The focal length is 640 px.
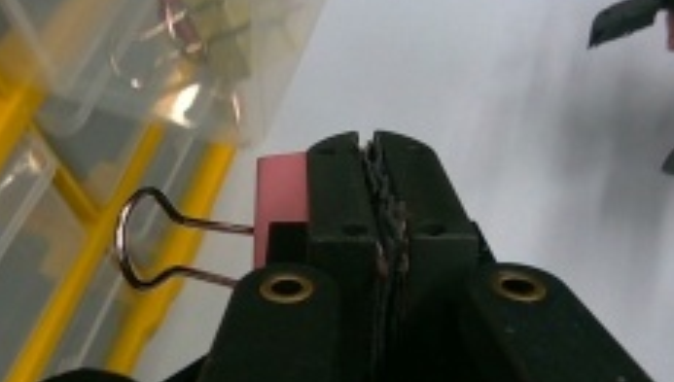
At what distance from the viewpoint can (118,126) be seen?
27.3 cm

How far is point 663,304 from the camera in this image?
0.401 meters

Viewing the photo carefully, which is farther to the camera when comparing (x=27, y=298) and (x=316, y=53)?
(x=316, y=53)

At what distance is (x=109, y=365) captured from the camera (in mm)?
344

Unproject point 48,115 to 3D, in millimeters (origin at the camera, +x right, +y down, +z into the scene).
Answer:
(-99, -26, 212)

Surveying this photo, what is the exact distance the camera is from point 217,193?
408 millimetres

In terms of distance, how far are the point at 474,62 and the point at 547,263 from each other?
0.162 meters

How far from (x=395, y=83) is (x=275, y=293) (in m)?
0.406

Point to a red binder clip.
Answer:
(278, 208)

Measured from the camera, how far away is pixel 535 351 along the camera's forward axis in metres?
0.066

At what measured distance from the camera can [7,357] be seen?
0.241 metres

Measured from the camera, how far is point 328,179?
10.0 cm

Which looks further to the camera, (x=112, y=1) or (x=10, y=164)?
(x=10, y=164)

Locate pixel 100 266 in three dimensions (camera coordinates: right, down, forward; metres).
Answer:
(-0.109, 0.035, 0.286)

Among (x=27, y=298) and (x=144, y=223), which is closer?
(x=27, y=298)

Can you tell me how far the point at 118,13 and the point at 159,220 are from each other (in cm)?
21.2

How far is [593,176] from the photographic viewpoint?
1.444 ft

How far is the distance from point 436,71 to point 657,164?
16.6 centimetres
